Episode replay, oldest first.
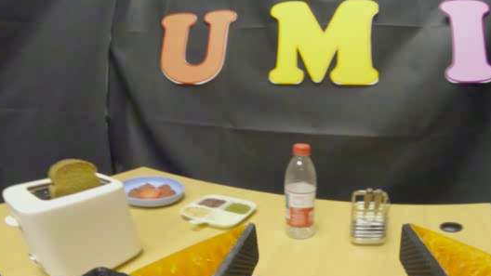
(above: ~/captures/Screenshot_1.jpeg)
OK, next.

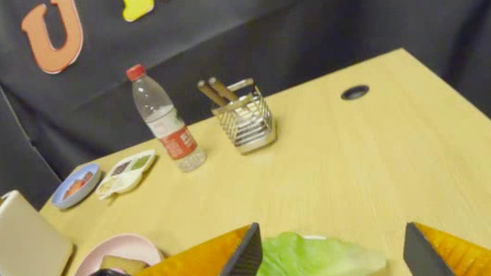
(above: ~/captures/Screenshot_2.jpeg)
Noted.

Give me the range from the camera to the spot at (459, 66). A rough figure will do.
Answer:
around 0.70 m
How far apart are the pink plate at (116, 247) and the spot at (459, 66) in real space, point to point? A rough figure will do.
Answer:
around 0.99 m
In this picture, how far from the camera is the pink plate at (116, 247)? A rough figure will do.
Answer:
around 0.39 m
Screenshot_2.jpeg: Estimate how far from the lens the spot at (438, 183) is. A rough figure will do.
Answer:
around 0.25 m
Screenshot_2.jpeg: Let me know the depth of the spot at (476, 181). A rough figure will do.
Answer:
around 0.22 m
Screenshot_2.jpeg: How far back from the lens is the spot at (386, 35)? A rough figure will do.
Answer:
around 0.72 m
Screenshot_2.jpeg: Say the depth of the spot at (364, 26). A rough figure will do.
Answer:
around 0.72 m
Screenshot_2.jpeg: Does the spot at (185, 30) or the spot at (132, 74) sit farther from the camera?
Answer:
the spot at (185, 30)
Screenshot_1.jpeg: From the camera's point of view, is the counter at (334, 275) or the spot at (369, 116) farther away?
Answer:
the spot at (369, 116)
